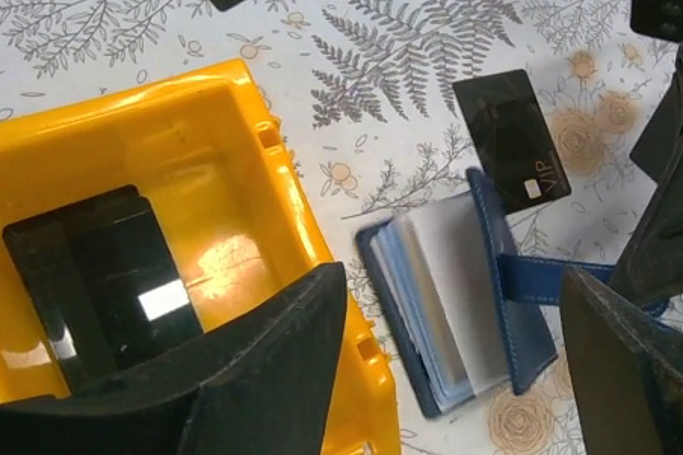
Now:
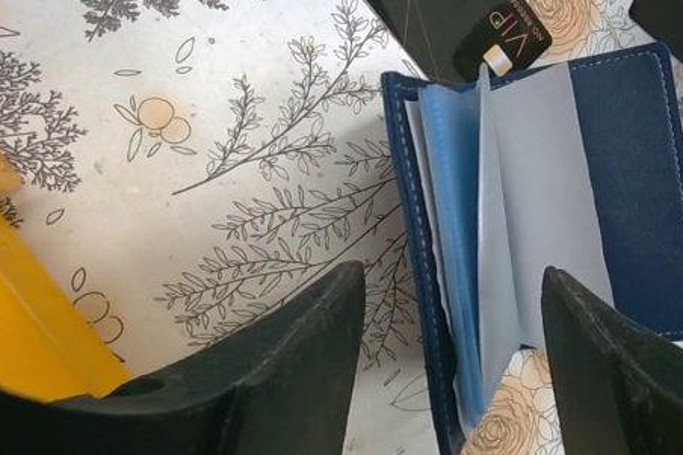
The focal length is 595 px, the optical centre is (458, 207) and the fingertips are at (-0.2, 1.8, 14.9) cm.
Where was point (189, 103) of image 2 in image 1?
[358, 169]
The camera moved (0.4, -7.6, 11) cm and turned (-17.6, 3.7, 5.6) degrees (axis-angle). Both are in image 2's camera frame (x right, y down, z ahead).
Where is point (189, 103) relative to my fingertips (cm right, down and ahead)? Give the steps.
In image 1: (358, 169)
Lens distortion: small
With the camera's turn undone = (358, 169) rotated by (17.6, -3.7, -5.6) degrees = (296, -13)
Shift in y = -13 − 103 = -116 px
Pixels from centre = -13 − 207 = -220 px
Depth = (focal length × move down − pixels from centre × move ahead) ÷ shift = (595 × (-7.6) − (-220) × 11) ÷ (-116) = (-4522 − (-2420)) ÷ (-116) = -2102 ÷ (-116) = 18.1 cm
Right of the camera = (x − centre x) × depth ÷ focal length = (189 − 458) × 18.1 ÷ 595 = -8.2 cm
Down from the camera = (y − centre y) × depth ÷ focal length = (103 − 207) × 18.1 ÷ 595 = -3.2 cm
Offset = (right, down, depth) − fingertips = (-8.2, -3.2, 18.1) − (-0.2, 1.8, 14.9) = (-8.0, -5.0, 3.2) cm
If I closed now, would that point be between the fingertips? no
